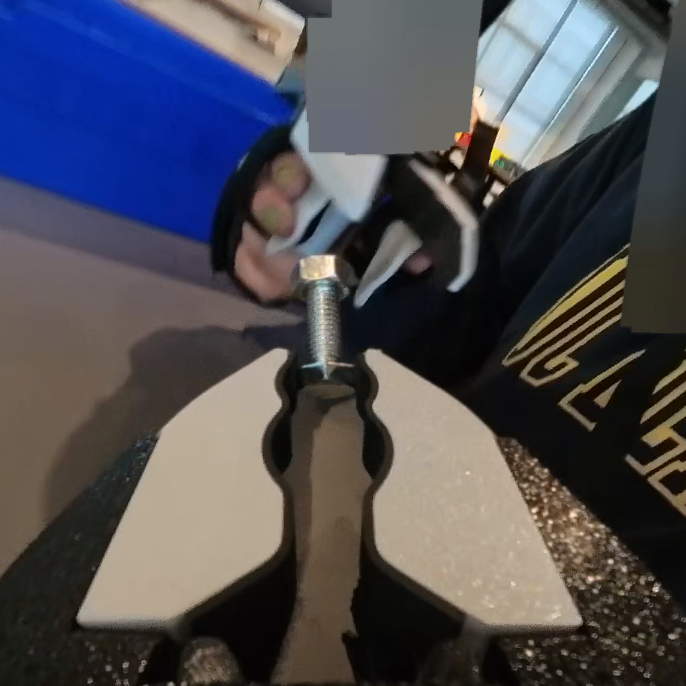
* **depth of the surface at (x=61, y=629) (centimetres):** 5.7
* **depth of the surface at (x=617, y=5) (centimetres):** 546.4
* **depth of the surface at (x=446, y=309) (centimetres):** 35.1
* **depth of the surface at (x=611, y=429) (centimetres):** 21.0
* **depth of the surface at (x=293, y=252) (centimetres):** 23.2
